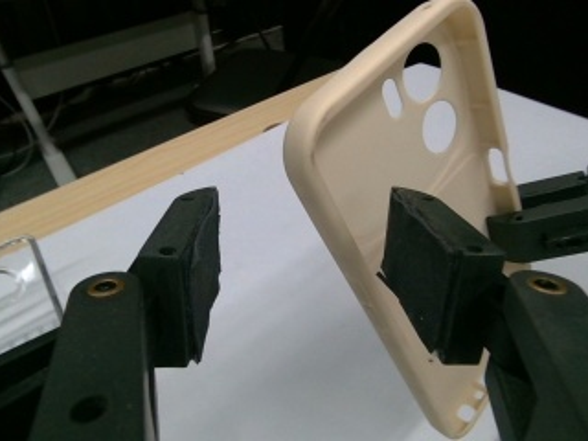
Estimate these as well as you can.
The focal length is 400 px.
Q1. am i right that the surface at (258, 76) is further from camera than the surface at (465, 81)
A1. Yes

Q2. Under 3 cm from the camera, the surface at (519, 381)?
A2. No

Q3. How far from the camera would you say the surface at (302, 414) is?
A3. Approx. 23.8 cm

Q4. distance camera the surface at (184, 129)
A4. Approx. 166.4 cm

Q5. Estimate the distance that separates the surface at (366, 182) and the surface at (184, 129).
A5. Approx. 165.6 cm

